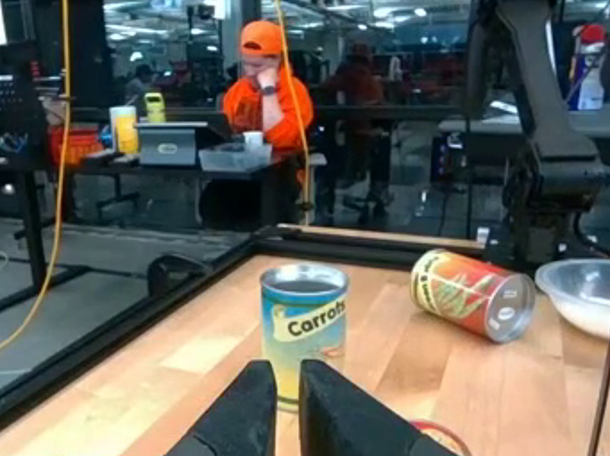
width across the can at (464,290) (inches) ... 2.6
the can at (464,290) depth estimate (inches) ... 22.0
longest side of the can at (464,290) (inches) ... 4.6
